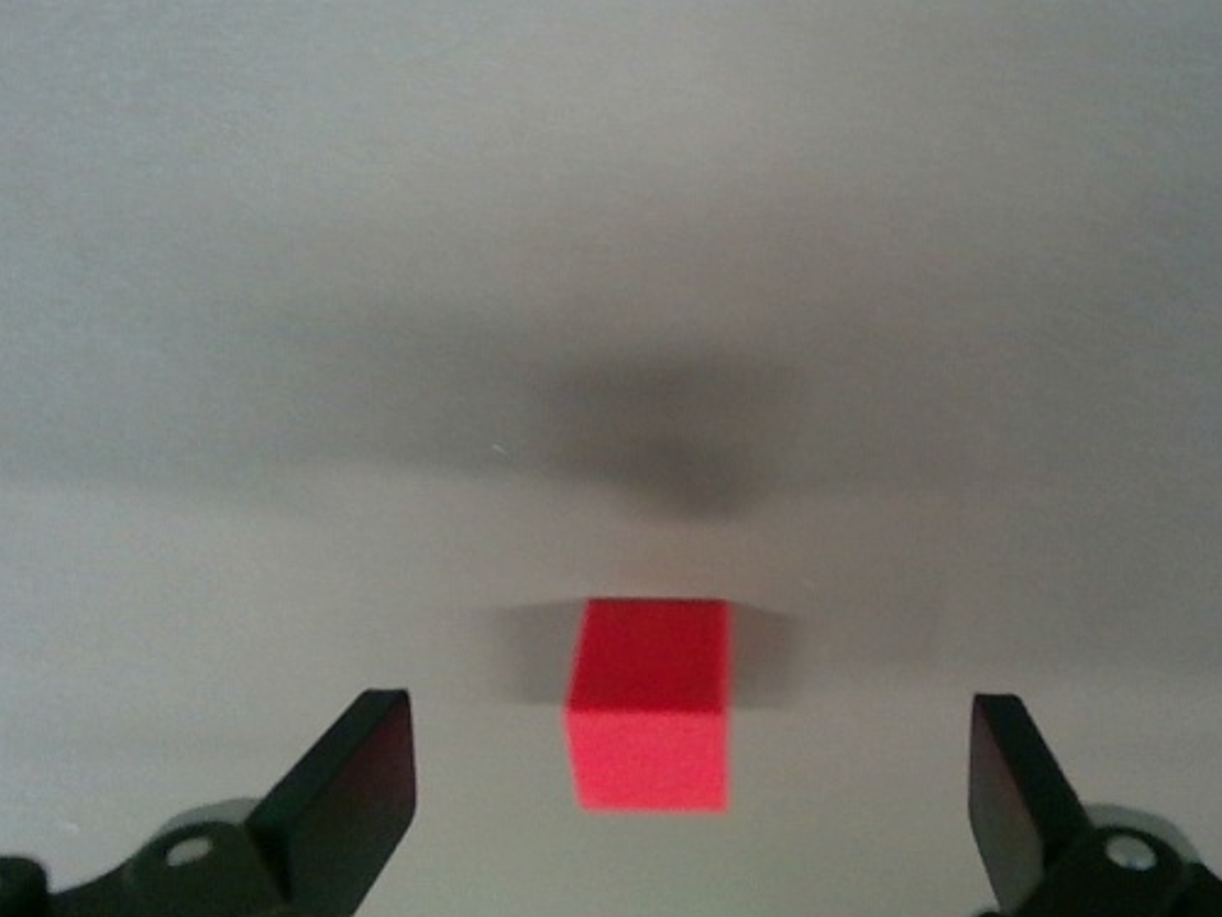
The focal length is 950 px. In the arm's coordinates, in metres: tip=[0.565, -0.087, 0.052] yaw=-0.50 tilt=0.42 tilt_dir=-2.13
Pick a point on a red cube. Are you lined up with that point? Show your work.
Red cube: pixel (653, 707)
Where the gripper would land: (712, 543)
Gap right in the picture ≈ -0.011 m
Gap up in the picture ≈ -0.020 m
Picture right, in the arm's axes = (cos(yaw), sin(yaw)) = (cos(-0.50), sin(-0.50)) = (0.878, -0.479)
Picture up, in the arm's axes = (-sin(yaw), cos(yaw)) = (0.479, 0.878)
Move = gap right · picture right + gap up · picture up = -0.011 · (0.878, -0.479) + (-0.020) · (0.479, 0.878) = (-0.019, -0.012) m
Target = tip + move = (0.565, -0.087) + (-0.019, -0.012) = (0.546, -0.099) m
Length of the move = √((-0.019)² + (-0.012)²) = 0.022 m
Lined up (within 0.02 m)? 0.022 ≥ 0.02, so no
